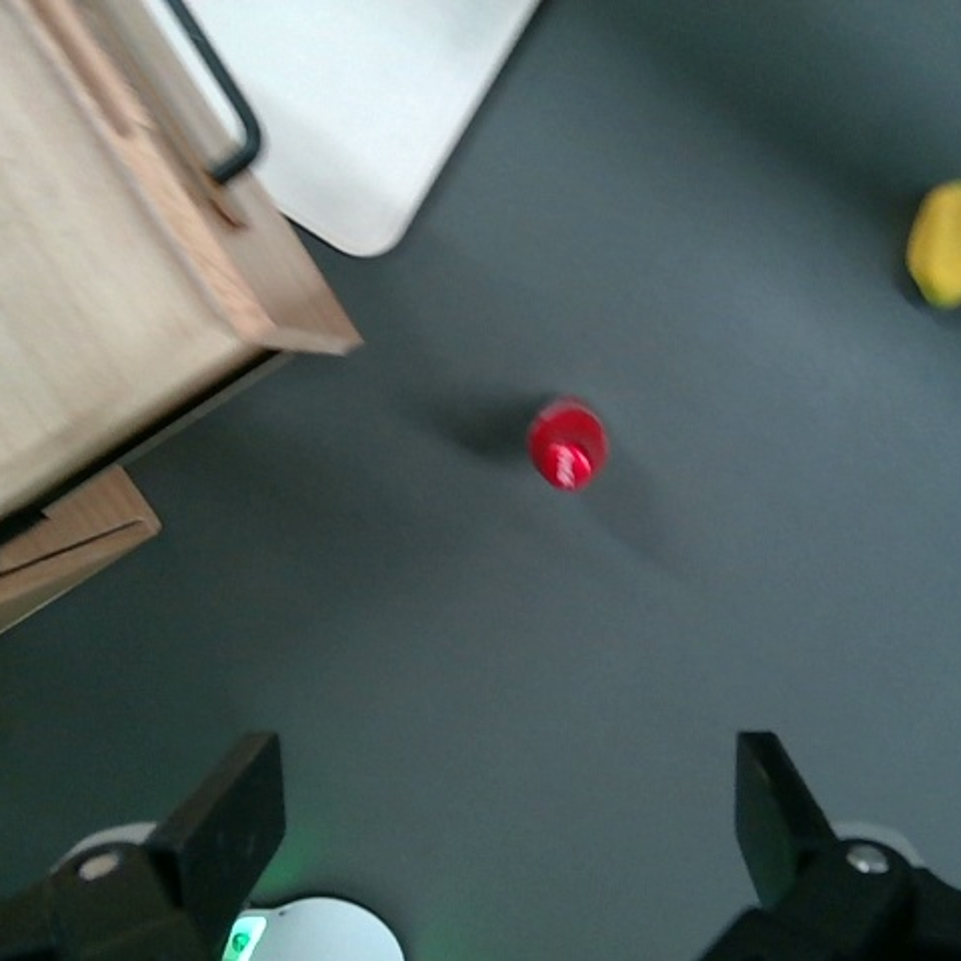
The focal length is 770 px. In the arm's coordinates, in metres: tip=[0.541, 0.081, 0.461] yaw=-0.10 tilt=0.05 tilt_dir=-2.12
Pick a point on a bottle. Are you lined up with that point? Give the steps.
Bottle: at (567, 445)
Going straight down, the gripper lands at: (547, 481)
Offset right in the picture ~ 0.011 m
Offset up in the picture ~ 0.020 m
Picture right, in the arm's axes = (cos(yaw), sin(yaw)) = (cos(-0.10), sin(-0.10)) = (0.995, -0.100)
Picture up, in the arm's axes = (-sin(yaw), cos(yaw)) = (0.100, 0.995)
Move = offset right * picture right + offset up * picture up = 0.011 * (0.995, -0.100) + 0.020 * (0.100, 0.995) = (0.013, 0.019) m
New position = tip + move = (0.541, 0.081) + (0.013, 0.019) = (0.554, 0.100) m
Length of the move = sqrt(0.013**2 + 0.019**2) = 0.023 m
Lined up (within 0.02 m)? 0.023 >= 0.02, so no
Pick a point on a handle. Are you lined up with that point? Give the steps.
Handle: at (249, 129)
Going straight down, the gripper lands at: (547, 481)
Offset right in the picture ~ -0.126 m
Offset up in the picture ~ 0.177 m
Picture right, in the arm's axes = (cos(yaw), sin(yaw)) = (cos(-0.10), sin(-0.10)) = (0.995, -0.100)
Picture up, in the arm's axes = (-sin(yaw), cos(yaw)) = (0.100, 0.995)
Move = offset right * picture right + offset up * picture up = -0.126 * (0.995, -0.100) + 0.177 * (0.100, 0.995) = (-0.108, 0.189) m
New position = tip + move = (0.541, 0.081) + (-0.108, 0.189) = (0.433, 0.270) m
Length of the move = sqrt((-0.108)**2 + 0.189**2) = 0.218 m
Lined up (within 0.02 m)? 0.218 >= 0.02, so no
